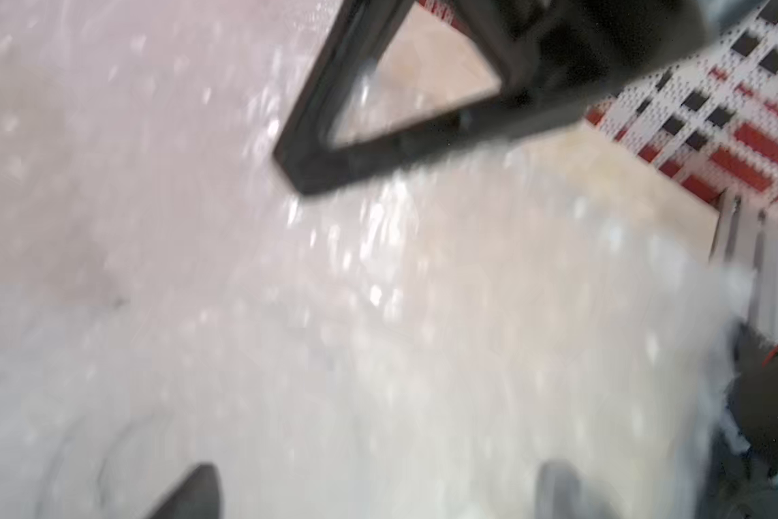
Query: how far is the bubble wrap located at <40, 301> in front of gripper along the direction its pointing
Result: 15 centimeters.
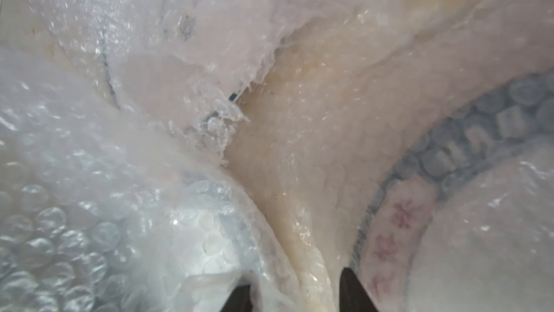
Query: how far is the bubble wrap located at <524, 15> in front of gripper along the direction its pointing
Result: 6 centimeters.
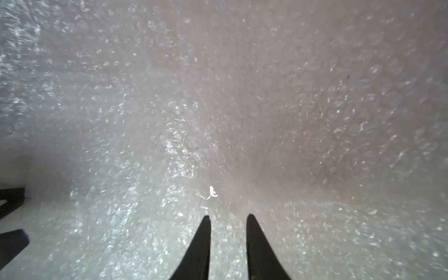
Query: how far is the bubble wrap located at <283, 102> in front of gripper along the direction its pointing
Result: 8 centimeters.
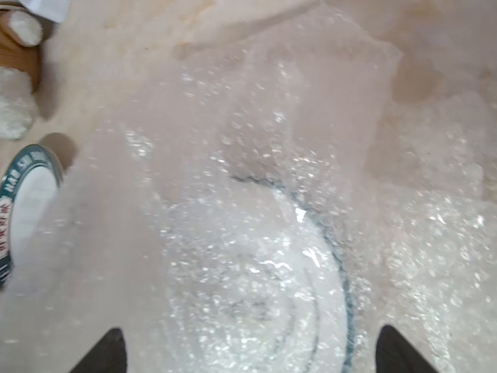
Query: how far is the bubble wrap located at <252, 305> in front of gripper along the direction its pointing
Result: 13 centimeters.
